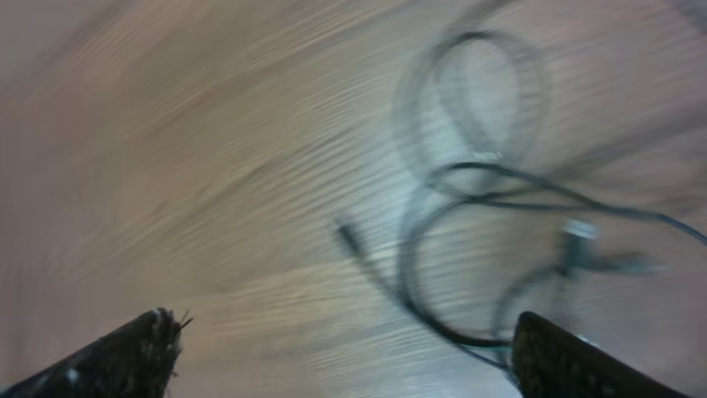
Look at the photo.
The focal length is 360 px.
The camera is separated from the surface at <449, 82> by 32 centimetres.
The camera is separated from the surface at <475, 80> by 31 centimetres.
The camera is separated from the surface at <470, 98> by 31 centimetres.
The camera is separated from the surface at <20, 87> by 50 centimetres.
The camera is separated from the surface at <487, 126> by 31 centimetres.
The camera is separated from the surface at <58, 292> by 50 centimetres.
